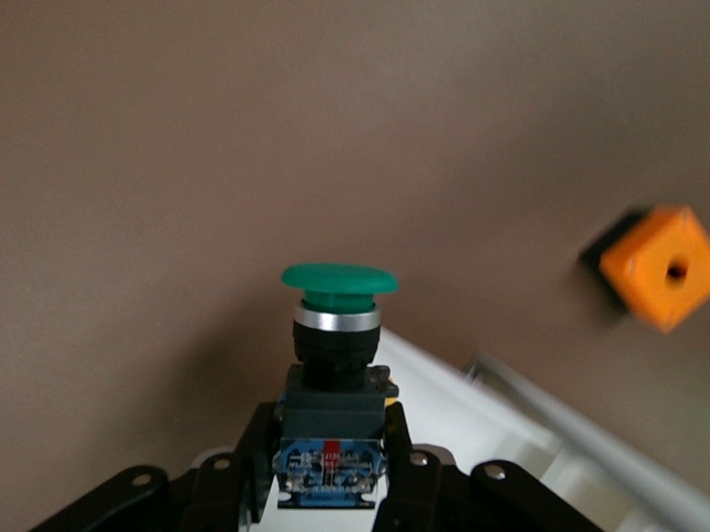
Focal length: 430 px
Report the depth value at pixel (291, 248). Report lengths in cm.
Approximately 38.8 centimeters

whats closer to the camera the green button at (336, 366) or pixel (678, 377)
The green button at (336, 366)

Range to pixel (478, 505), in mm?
Approximately 104 millimeters

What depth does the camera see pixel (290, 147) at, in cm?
Approximately 37.1 centimeters

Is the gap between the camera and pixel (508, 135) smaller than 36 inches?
Yes

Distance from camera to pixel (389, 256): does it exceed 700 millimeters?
No

